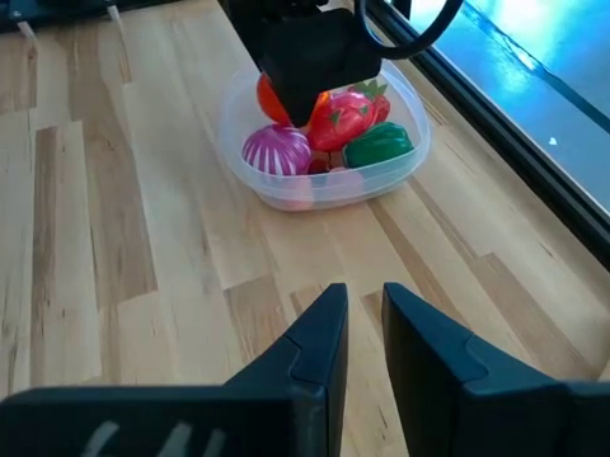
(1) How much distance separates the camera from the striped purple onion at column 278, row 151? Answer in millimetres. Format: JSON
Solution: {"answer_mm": 342}
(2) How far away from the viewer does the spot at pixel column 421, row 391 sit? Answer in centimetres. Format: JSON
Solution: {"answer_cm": 7.3}
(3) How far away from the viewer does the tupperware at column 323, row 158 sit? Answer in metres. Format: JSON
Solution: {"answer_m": 0.364}
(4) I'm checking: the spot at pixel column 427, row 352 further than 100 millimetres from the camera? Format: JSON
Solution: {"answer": false}
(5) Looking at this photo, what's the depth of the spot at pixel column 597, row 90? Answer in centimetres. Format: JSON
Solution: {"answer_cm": 186.3}
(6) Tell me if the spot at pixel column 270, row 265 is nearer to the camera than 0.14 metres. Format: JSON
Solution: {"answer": false}
